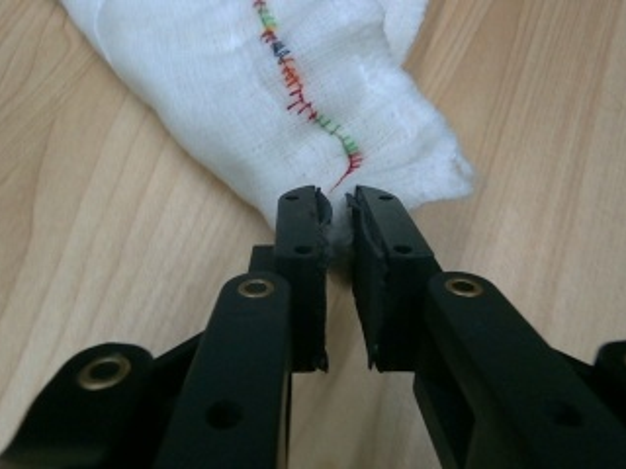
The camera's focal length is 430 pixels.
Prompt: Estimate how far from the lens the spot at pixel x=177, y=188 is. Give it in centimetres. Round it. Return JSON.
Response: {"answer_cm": 14}

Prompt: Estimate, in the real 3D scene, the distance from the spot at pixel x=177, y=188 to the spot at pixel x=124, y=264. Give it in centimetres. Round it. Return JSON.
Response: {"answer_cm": 3}

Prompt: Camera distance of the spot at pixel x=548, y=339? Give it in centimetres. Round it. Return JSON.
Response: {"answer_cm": 12}

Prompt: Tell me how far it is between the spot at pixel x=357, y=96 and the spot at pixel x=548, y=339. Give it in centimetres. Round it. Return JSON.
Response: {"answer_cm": 9}

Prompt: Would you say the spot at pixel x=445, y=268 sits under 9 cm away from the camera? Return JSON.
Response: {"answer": false}

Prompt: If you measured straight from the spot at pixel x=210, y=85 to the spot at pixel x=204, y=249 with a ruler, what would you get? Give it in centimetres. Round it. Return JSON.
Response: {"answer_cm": 5}

